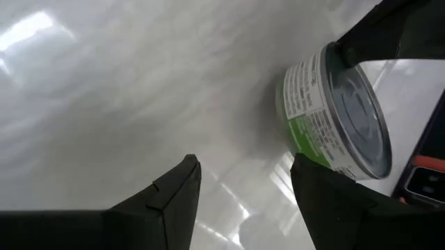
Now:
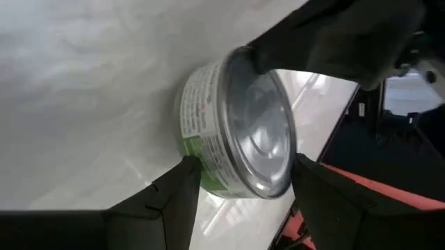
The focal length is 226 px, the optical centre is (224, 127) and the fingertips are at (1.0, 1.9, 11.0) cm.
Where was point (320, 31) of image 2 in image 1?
[409, 18]
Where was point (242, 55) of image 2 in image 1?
[332, 49]
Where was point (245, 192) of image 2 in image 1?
[351, 168]
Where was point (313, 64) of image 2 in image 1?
[405, 50]
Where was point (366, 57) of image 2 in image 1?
out of view
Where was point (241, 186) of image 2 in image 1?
[348, 159]
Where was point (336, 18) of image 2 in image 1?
[422, 4]
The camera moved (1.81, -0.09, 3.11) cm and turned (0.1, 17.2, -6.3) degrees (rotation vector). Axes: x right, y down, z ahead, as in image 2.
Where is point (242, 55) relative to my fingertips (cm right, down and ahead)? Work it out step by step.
In image 1: (332, 49)
Lens distortion: small
Corrected for the turn = (332, 49) rotated by (-0.1, -17.2, 6.3) degrees = (264, 64)
Parallax in x = 264 - 242 = 22 px
Pixels from centre = 264 - 224 = 40 px
Depth = (focal length · move right - pixels from centre · move ahead) / parallax = (226 · 1.81 - 40 · 3.11) / 22 = (409.06 - 124.4) / 22 = 284.66 / 22 = 12.9 cm
Right of the camera = (x - centre x) · depth / focal length = (242 - 224) · 12.9 / 226 = 1.0 cm
Down from the camera = (y - centre y) · depth / focal length = (55 - 127) · 12.9 / 226 = -4.1 cm
From the fingertips = (right, down, depth) - fingertips = (1.0, -4.1, 12.9) - (1.0, 1.9, 11.0) = (0.0, -6.0, 1.9) cm
Would closing now pinch that exact spot? no
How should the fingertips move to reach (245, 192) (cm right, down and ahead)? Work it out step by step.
In image 1: (351, 168)
Lens distortion: small
Corrected for the turn = (351, 168) rotated by (-0.1, -17.2, 6.3) degrees = (268, 173)
Parallax in x = 268 - 245 = 23 px
Pixels from centre = 268 - 224 = 44 px
Depth = (focal length · move right - pixels from centre · move ahead) / parallax = (226 · 1.81 - 44 · 3.11) / 23 = (409.06 - 136.84) / 23 = 272.22 / 23 = 11.8 cm
Right of the camera = (x - centre x) · depth / focal length = (245 - 224) · 11.8 / 226 = 1.1 cm
Down from the camera = (y - centre y) · depth / focal length = (192 - 127) · 11.8 / 226 = 3.4 cm
From the fingertips = (right, down, depth) - fingertips = (1.1, 3.4, 11.8) - (1.0, 1.9, 11.0) = (0.1, 1.5, 0.8) cm
Would closing now pinch that exact spot? maybe
